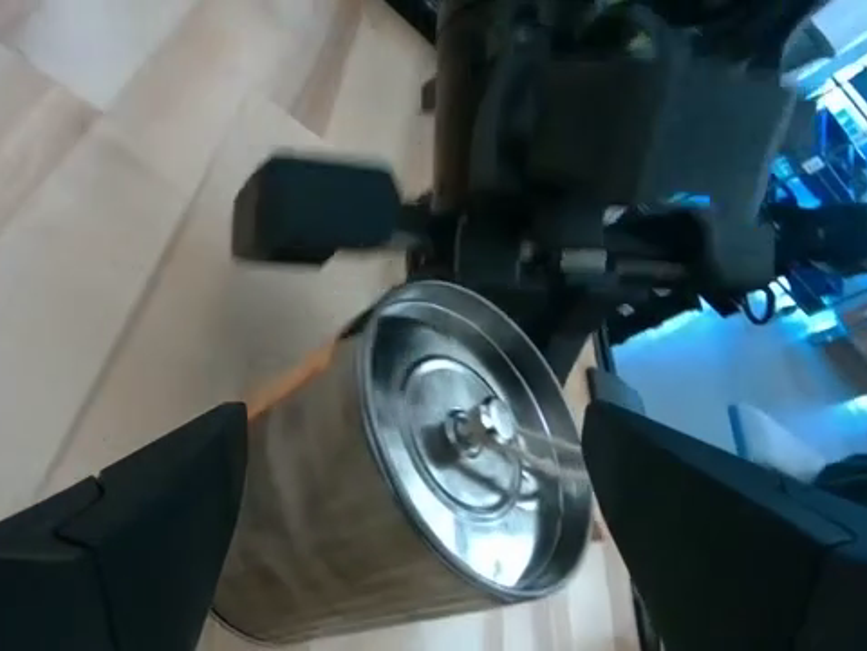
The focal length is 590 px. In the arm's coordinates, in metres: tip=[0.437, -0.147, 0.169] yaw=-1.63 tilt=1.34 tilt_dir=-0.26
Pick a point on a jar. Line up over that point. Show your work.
Jar: at (472, 434)
Going straight down, the gripper lands at: (328, 507)
Gap right in the image ≈ 0.023 m
Gap up in the image ≈ 0.017 m
Image right, in the arm's axes = (cos(yaw), sin(yaw)) = (cos(-1.63), sin(-1.63)) = (-0.059, -0.998)
Image up, in the arm's axes = (-sin(yaw), cos(yaw)) = (0.998, -0.059)
Move = gap right × image right + gap up × image up = 0.023 × (-0.059, -0.998) + 0.017 × (0.998, -0.059) = (0.016, -0.024) m
Target = tip + move = (0.437, -0.147) + (0.016, -0.024) = (0.453, -0.171) m
Distance to move = √(0.016² + (-0.024)²) = 0.029 m
Lined up to begin with (within 0.02 m)? 0.029 ≥ 0.02, so no
